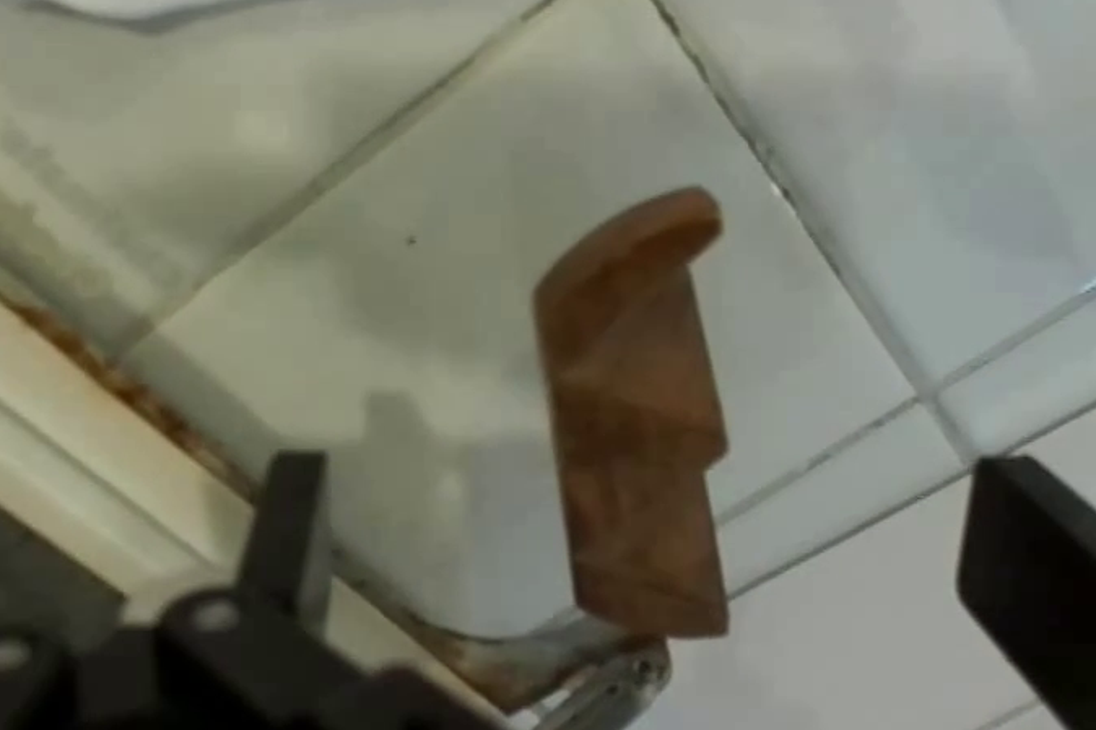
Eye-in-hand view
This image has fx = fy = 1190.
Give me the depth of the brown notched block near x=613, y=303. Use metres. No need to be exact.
0.16 m
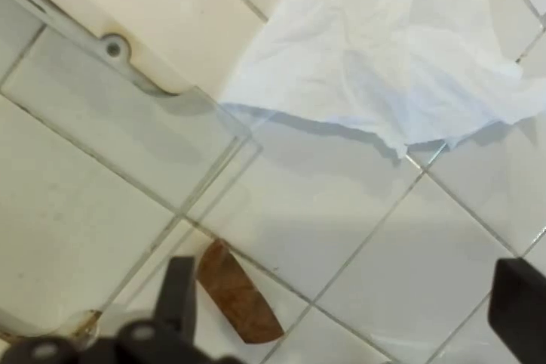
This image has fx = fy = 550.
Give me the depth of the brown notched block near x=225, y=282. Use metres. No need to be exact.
0.32 m
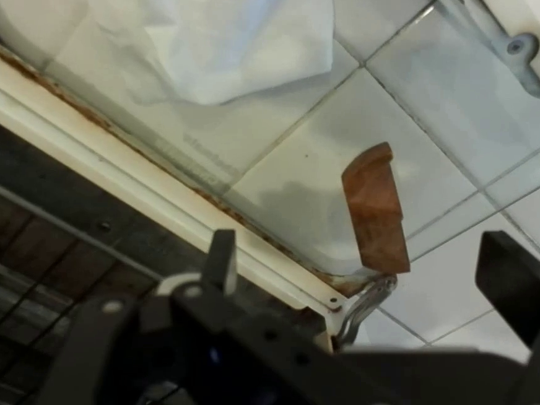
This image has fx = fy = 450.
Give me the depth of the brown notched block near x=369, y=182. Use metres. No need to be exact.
0.21 m
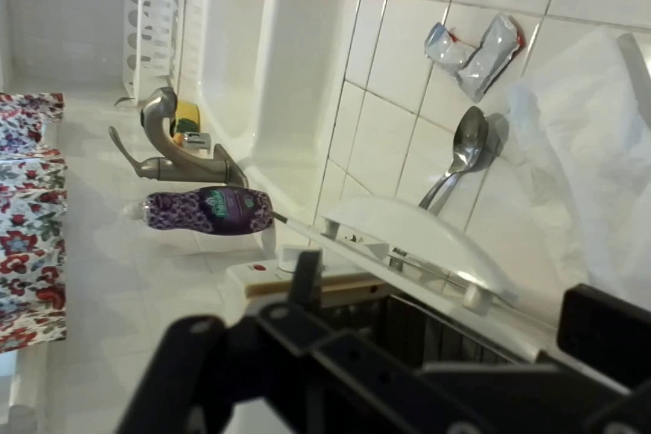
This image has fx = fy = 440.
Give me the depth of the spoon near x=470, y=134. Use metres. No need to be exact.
0.39 m
